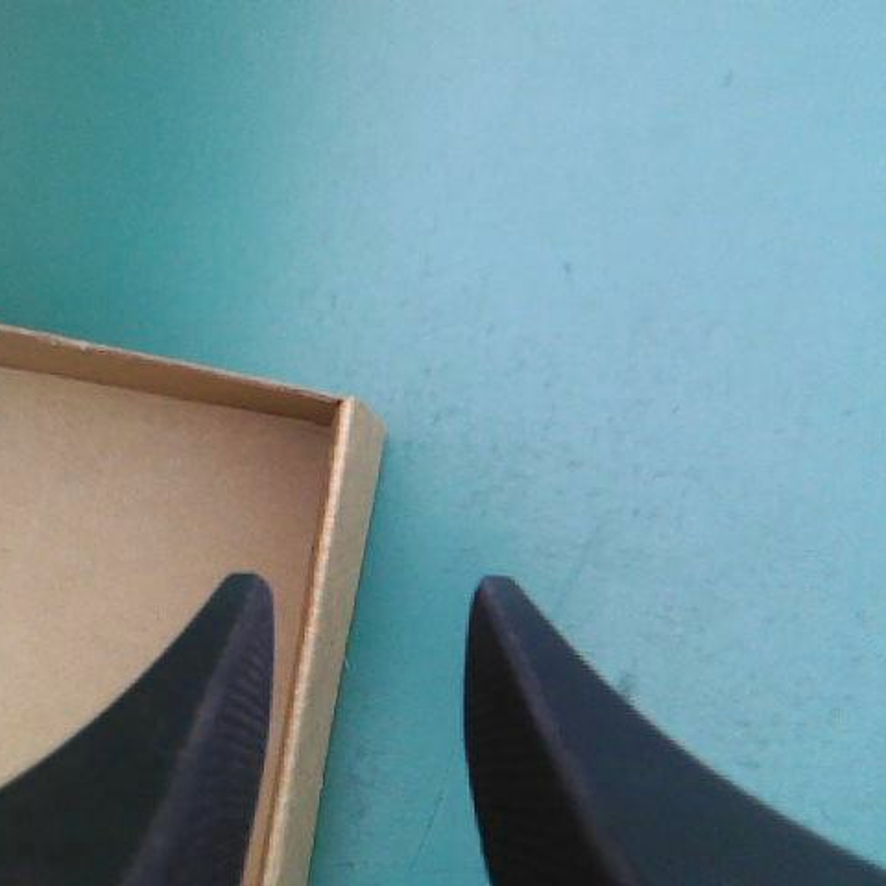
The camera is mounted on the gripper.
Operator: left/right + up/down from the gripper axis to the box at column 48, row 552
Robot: left by 0.113 metres, down by 0.095 metres
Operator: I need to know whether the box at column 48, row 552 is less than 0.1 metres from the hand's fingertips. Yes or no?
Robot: no
